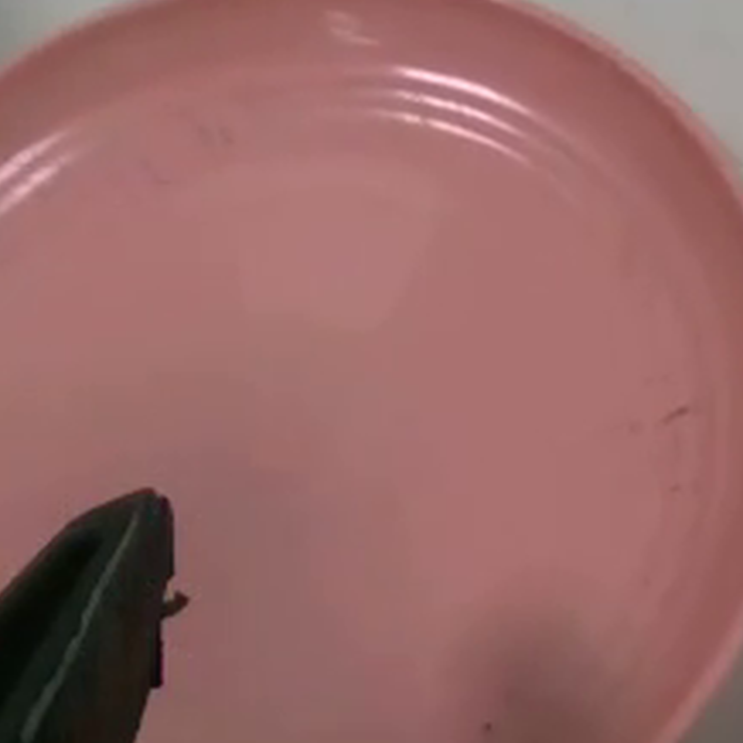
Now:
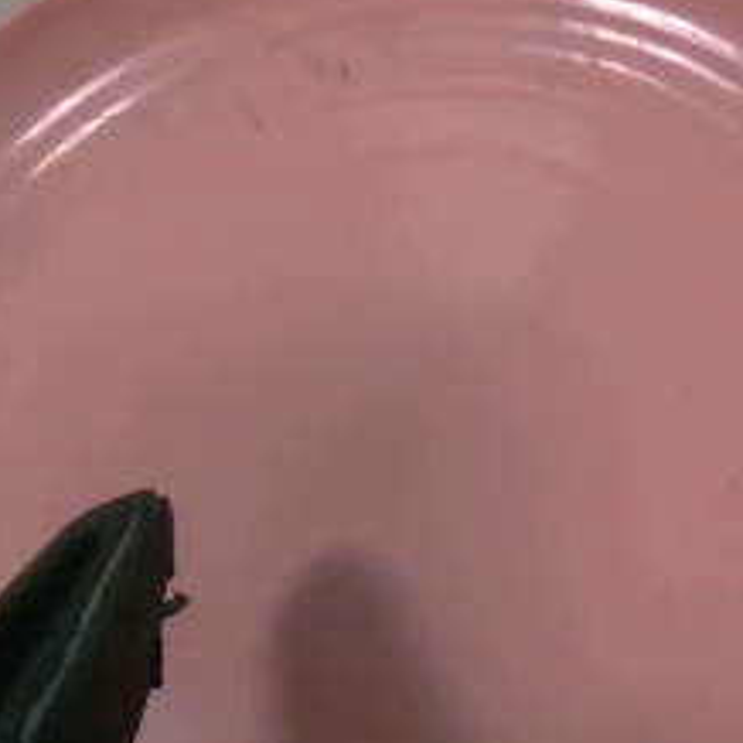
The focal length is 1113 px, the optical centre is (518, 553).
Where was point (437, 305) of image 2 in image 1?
[316, 317]
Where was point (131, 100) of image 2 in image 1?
[55, 167]
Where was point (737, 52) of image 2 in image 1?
[527, 110]
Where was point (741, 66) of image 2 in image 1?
[533, 121]
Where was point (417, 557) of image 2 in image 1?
[316, 511]
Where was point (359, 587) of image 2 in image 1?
[272, 538]
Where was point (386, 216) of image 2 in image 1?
[270, 250]
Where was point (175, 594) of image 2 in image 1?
on the gripper
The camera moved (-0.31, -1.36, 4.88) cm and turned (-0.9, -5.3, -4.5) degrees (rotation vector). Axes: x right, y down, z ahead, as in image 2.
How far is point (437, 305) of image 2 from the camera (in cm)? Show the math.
Match in image 1: (316, 317)
Lens distortion: small
With the camera's turn undone = (316, 317) rotated by (0.9, 5.3, 4.5) degrees = (440, 291)
Shift in y = 291 - 305 = -14 px
Pixels from centre = 291 - 553 = -262 px
Depth = (focal length · move down - pixels from centre · move ahead) / shift = (1113 · (-1.36) - (-262) · 4.88) / (-14) = (-1513.68 - (-1278.56)) / (-14) = -235.12 / (-14) = 16.8 cm
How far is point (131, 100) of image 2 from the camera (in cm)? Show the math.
Match in image 1: (55, 167)
Lens distortion: small
With the camera's turn undone = (55, 167) rotated by (0.9, 5.3, 4.5) degrees = (200, 130)
Shift in x = 200 - 131 = 69 px
Pixels from centre = 200 - 518 = -318 px
Depth = (focal length · move right - pixels from centre · move ahead) / shift = (1113 · (-0.31) - (-318) · 4.88) / 69 = (-345.03 - (-1551.84)) / 69 = 1206.81 / 69 = 17.5 cm
